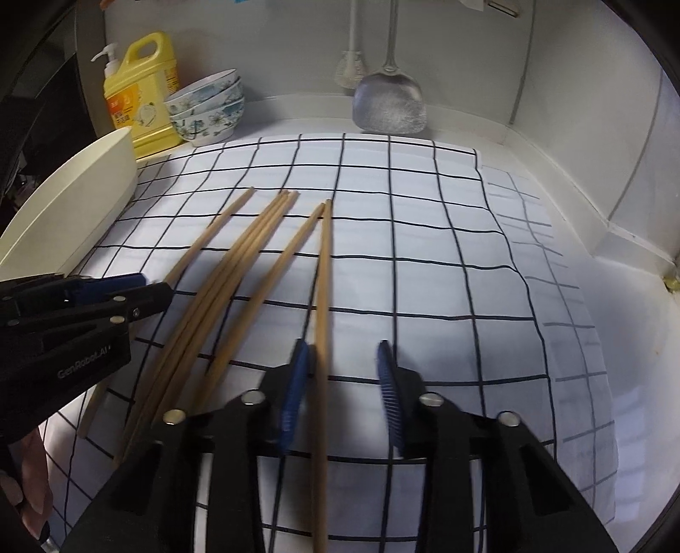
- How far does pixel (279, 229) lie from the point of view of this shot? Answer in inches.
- 7.1 inches
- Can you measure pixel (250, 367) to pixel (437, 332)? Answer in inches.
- 3.9 inches
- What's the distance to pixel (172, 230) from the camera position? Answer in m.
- 0.185 meters
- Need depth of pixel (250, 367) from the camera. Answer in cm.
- 12.2 centimeters
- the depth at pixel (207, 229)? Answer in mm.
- 181 millimeters
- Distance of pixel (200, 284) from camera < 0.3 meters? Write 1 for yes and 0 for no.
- 1
